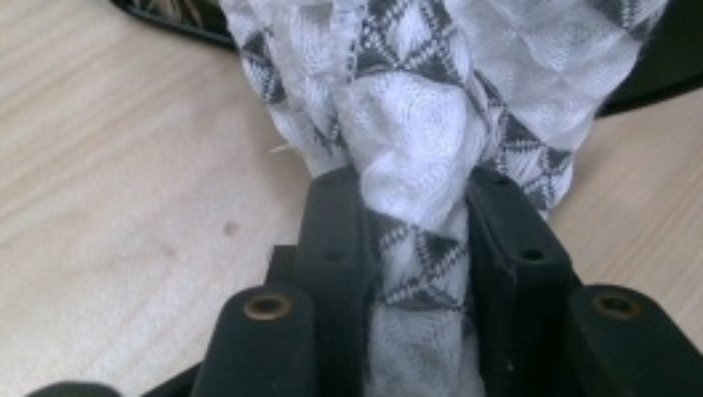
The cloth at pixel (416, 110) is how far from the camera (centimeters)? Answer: The camera is 7.7 centimeters from the cloth at pixel (416, 110).
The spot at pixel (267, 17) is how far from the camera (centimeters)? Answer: The camera is 9.4 centimeters from the spot at pixel (267, 17).
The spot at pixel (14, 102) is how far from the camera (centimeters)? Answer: The camera is 14.1 centimeters from the spot at pixel (14, 102).
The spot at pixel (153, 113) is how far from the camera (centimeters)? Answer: The camera is 14.6 centimeters from the spot at pixel (153, 113).
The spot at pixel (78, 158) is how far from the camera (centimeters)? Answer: The camera is 14.0 centimeters from the spot at pixel (78, 158).
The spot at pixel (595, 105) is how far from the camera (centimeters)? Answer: The camera is 9.0 centimeters from the spot at pixel (595, 105).
